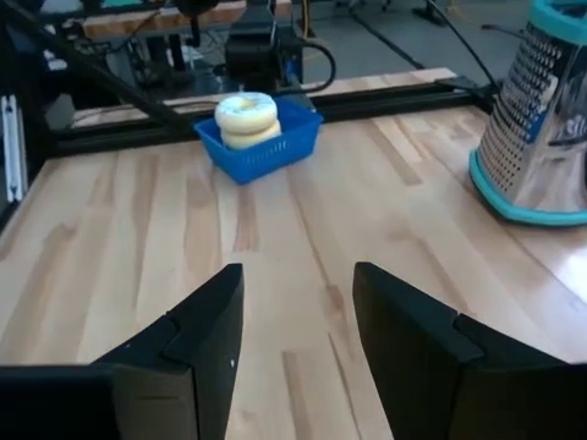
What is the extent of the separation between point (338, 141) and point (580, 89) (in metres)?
0.32

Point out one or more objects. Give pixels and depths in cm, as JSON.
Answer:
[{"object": "small blue basket", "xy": [274, 152], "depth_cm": 53.3}, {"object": "yellow-iced donut", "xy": [248, 116], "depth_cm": 50.3}]

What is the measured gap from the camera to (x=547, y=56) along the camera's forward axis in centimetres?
37.9

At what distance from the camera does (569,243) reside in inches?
16.91

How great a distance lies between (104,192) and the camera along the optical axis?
536mm

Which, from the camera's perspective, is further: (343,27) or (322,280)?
(343,27)

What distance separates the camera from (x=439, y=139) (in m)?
0.61

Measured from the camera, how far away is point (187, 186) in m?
0.54

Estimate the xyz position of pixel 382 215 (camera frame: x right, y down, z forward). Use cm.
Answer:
(10.3, -0.5, 47.5)

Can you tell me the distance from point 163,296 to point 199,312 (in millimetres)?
339

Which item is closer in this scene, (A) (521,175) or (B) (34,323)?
(B) (34,323)

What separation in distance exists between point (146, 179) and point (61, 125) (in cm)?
22.6

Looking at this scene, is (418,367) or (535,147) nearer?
(418,367)

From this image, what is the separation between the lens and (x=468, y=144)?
1.959 feet

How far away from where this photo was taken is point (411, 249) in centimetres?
43.0

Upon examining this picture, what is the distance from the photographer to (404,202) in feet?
1.62

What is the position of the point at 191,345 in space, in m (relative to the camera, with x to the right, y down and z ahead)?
(-0.016, 0.020, 0.062)

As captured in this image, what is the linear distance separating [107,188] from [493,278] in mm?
487
